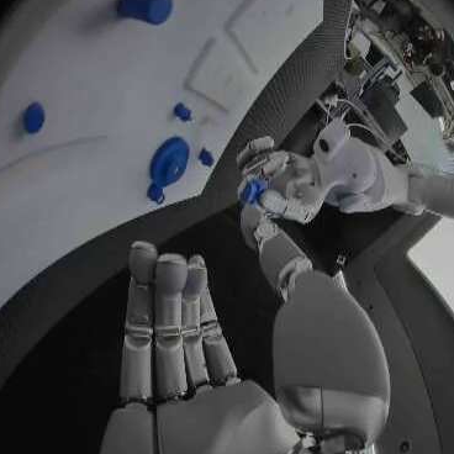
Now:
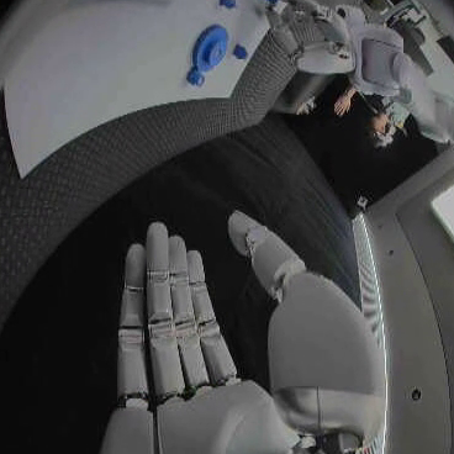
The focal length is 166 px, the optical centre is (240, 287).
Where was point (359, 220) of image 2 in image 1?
[339, 277]
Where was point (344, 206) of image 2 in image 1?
[324, 266]
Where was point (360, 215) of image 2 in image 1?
[340, 272]
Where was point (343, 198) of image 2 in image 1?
[323, 257]
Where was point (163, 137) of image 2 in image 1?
[130, 246]
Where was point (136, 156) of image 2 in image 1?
[103, 269]
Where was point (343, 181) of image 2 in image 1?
[322, 243]
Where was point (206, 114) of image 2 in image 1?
[176, 214]
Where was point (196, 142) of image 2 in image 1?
[168, 238]
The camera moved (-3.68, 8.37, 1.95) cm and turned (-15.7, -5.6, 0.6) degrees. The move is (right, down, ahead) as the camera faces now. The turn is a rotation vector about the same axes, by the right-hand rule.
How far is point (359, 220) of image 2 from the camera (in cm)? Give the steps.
Same point in image 1: (339, 277)
Lens distortion: too large to triangulate
Depth ≈ 243.9 cm
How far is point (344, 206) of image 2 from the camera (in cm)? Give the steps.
Same point in image 1: (324, 266)
Lens distortion: too large to triangulate
Depth ≈ 251.9 cm
